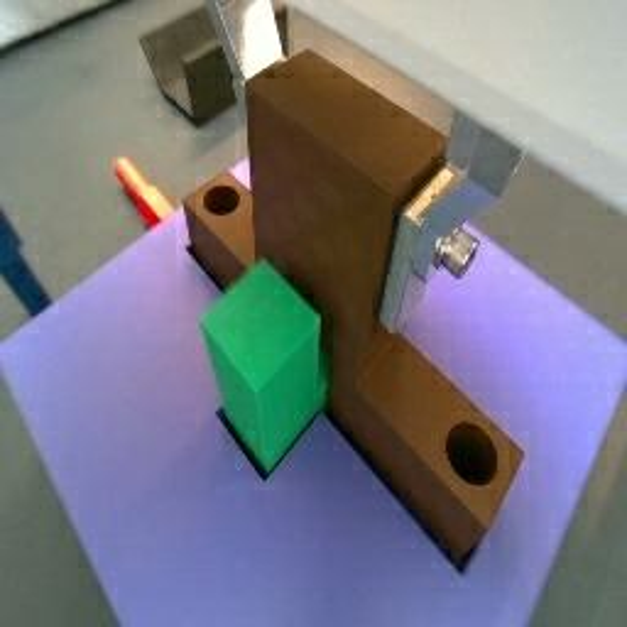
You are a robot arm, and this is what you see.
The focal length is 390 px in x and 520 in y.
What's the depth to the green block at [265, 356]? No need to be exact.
125 mm
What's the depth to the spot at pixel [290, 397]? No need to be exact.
143 mm
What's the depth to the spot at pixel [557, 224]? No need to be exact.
306 mm
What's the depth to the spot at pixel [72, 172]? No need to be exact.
331 mm
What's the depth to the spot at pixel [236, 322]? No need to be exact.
130 mm
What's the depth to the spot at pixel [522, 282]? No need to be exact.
211 mm
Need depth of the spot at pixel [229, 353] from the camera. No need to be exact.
125 mm
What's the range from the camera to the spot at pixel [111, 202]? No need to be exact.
314 mm
